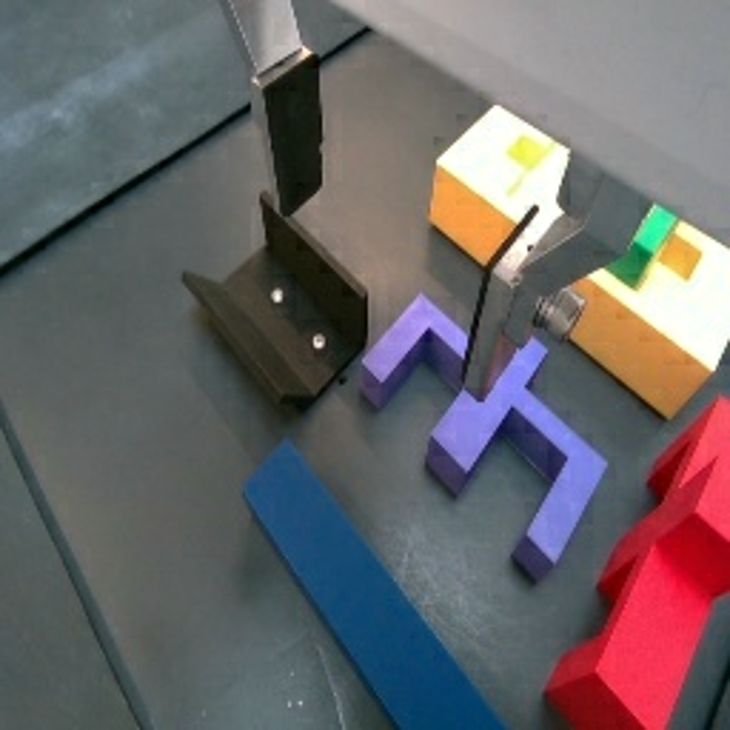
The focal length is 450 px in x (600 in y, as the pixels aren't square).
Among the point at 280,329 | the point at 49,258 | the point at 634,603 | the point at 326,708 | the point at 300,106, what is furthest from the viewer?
the point at 49,258

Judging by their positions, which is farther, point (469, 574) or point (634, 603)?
point (469, 574)

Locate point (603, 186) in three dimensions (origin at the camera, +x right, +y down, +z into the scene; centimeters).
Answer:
(4.8, -2.6, 8.6)

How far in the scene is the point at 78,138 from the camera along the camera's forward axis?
0.460 m

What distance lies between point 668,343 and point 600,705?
18.8 cm

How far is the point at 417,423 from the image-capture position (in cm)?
33.1

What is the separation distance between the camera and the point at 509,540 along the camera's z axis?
29.5cm

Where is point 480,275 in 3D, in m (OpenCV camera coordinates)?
(0.109, -0.059, 0.394)

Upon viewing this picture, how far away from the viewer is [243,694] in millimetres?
255

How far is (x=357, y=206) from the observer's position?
1.412 ft

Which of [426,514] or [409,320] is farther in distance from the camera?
[409,320]

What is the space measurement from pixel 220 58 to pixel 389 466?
0.437 m

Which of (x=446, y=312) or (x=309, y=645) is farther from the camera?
(x=446, y=312)

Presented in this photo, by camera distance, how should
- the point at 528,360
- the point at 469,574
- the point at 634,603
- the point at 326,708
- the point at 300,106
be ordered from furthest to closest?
the point at 528,360 → the point at 469,574 → the point at 326,708 → the point at 634,603 → the point at 300,106

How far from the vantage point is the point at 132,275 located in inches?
15.39

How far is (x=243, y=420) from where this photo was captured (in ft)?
1.086

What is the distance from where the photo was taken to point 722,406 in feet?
0.850

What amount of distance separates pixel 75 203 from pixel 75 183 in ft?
0.068

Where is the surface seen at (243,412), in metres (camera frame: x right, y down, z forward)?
(-0.085, 0.027, 0.334)

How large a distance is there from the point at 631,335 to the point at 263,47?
0.958 feet

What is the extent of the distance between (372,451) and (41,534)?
0.719 feet

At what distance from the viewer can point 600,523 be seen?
0.981 ft

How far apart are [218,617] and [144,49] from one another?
1.703ft
